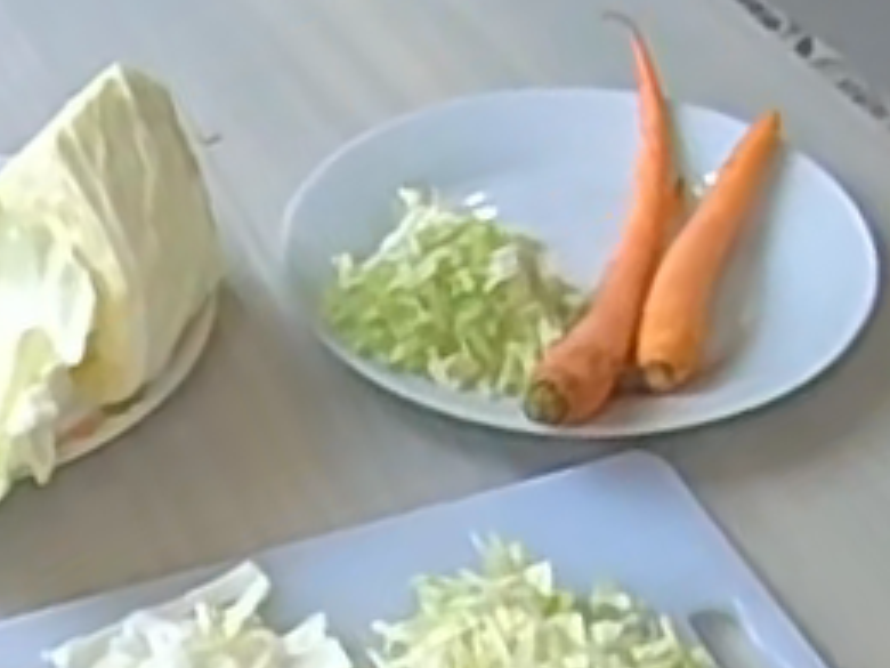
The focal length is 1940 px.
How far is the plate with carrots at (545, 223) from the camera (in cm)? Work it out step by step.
Edge pixels: (284, 234), (875, 234)
Physical size ≈ 23.4 cm
Apparent size = 875 - 284 = 591 px
Depth = focal length · physical size / apparent size = 1940 · 23.4 / 591 = 76.8 cm
